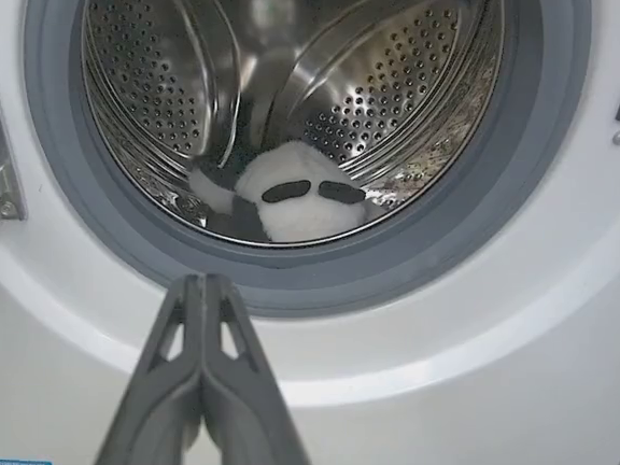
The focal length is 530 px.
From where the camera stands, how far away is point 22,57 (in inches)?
11.94

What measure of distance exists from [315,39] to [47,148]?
455mm

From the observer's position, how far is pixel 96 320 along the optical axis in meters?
0.405

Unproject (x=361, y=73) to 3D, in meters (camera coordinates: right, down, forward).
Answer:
(0.062, -0.211, 0.735)

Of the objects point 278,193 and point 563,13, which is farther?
point 278,193

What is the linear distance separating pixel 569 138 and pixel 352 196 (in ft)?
0.808

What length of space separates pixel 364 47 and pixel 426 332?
1.396 ft

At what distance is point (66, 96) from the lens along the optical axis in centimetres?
31.6

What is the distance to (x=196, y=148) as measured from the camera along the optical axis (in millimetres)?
725

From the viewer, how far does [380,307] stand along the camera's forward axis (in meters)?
0.422

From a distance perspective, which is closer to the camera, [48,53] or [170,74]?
[48,53]

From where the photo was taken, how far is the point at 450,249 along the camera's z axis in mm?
396

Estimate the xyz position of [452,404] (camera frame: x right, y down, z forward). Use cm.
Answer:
(11.3, 14.2, 45.0)

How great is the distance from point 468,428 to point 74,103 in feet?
1.340

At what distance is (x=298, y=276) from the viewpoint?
1.437ft

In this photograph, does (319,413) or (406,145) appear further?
(406,145)

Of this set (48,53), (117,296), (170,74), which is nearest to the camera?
(48,53)

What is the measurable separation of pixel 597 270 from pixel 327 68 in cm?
44.4

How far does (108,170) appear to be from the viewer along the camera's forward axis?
394 mm

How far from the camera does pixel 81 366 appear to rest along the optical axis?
0.404m

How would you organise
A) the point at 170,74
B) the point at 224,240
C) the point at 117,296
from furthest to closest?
the point at 170,74, the point at 224,240, the point at 117,296

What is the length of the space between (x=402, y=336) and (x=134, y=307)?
0.710 feet

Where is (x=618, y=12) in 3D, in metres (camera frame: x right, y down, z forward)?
(0.169, -0.122, 0.328)
